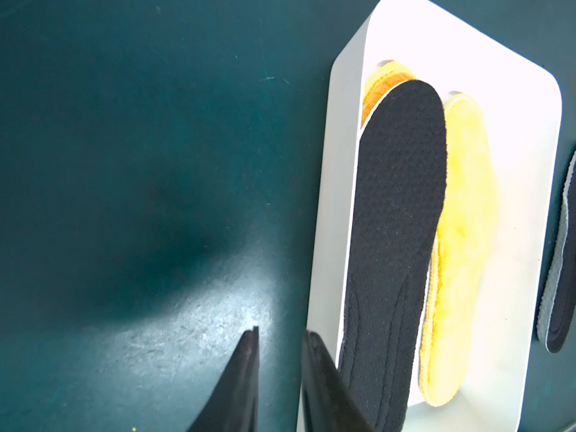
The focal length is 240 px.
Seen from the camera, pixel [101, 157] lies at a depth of 10.3 cm.
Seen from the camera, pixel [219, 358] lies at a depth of 13.3 cm.
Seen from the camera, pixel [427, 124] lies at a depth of 15.4 cm.
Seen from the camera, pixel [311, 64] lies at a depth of 13.7 cm.
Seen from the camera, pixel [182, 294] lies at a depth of 12.2 cm.
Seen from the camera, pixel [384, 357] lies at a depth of 16.1 cm.
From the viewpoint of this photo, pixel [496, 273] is 20.5 cm away.
